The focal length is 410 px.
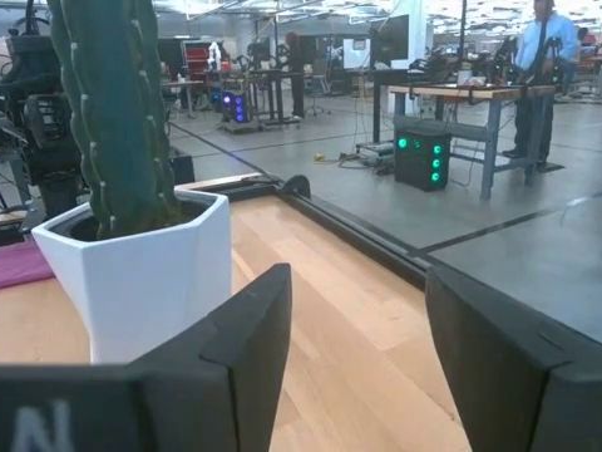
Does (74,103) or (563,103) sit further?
(563,103)

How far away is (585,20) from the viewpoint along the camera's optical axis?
424.2cm

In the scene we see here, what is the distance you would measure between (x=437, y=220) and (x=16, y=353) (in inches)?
99.71

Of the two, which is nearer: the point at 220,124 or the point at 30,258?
the point at 30,258

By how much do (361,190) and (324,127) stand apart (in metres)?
1.583

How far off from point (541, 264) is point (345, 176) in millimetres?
1935

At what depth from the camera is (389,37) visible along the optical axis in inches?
134.31

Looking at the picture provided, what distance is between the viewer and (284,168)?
3.514m

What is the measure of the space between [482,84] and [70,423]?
334.3 centimetres

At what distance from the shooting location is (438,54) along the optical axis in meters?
3.282

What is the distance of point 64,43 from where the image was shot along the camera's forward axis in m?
0.261

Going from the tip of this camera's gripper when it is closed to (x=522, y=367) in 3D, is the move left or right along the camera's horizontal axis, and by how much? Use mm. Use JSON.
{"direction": "right", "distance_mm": 20}

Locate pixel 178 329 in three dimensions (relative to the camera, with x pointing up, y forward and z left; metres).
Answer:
(-0.077, 0.311, 0.090)

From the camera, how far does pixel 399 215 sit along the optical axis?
2779mm

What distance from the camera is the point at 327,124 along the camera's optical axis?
472.5 centimetres

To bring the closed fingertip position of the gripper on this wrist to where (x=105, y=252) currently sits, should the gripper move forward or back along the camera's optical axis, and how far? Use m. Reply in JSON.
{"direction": "forward", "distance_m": 0.165}

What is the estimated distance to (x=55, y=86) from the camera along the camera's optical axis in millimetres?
573

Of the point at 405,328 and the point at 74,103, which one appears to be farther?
the point at 405,328

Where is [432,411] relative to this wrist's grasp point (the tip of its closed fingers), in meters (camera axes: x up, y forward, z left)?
(-0.116, 0.186, -0.079)

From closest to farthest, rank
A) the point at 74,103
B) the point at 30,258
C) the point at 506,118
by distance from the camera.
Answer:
1. the point at 74,103
2. the point at 30,258
3. the point at 506,118

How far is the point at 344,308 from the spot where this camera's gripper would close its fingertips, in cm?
32.9

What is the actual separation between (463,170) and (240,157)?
2.037 m

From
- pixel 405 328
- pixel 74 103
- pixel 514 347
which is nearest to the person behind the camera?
pixel 514 347

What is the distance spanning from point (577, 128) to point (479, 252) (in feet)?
11.004

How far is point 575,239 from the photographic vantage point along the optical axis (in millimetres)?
2267

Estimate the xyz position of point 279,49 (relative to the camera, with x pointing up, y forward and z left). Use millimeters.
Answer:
(2035, 4775, 248)

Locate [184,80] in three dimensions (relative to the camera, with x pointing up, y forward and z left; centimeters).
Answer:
(164.7, 475.4, 131.2)
